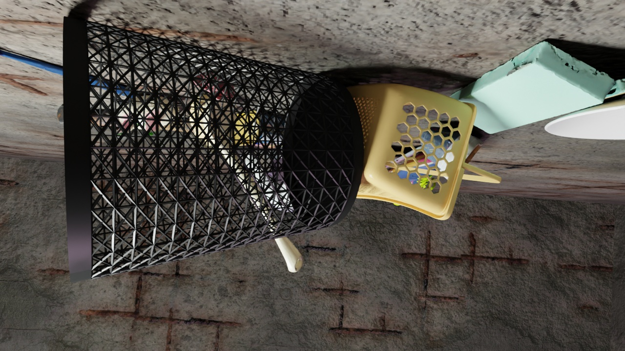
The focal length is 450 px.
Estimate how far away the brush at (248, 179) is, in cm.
60.4
